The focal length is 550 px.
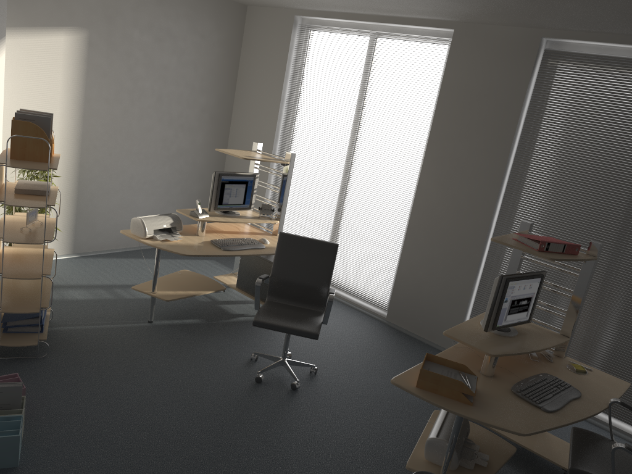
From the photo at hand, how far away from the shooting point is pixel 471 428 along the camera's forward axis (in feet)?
11.7

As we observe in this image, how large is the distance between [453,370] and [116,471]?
195cm

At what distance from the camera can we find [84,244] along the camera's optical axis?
5.95 m

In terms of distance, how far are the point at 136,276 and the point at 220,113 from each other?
2333mm

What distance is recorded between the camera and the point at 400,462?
3524 millimetres

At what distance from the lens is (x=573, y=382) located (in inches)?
135

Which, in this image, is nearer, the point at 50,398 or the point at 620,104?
the point at 50,398

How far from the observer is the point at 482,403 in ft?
9.70

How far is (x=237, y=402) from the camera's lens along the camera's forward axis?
12.6 ft

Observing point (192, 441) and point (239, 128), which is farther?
point (239, 128)

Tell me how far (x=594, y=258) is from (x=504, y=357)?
0.86 metres

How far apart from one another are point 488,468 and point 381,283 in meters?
2.90

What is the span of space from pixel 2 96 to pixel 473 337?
378 cm

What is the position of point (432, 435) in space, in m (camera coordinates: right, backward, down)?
(0.66, -3.13, 1.13)

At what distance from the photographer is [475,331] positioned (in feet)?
11.5

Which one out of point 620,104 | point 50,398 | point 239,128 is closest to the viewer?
point 50,398

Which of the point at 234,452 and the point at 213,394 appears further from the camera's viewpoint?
the point at 213,394

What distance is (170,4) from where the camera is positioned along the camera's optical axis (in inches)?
230

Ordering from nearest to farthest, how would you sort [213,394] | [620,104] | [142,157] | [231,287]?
1. [213,394]
2. [620,104]
3. [231,287]
4. [142,157]

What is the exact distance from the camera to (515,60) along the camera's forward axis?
465 centimetres

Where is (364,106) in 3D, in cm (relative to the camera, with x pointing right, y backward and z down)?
(51, -573, -137)

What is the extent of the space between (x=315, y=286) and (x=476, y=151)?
1955 millimetres

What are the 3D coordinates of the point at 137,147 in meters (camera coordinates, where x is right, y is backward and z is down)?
(-1.98, -6.07, -1.00)
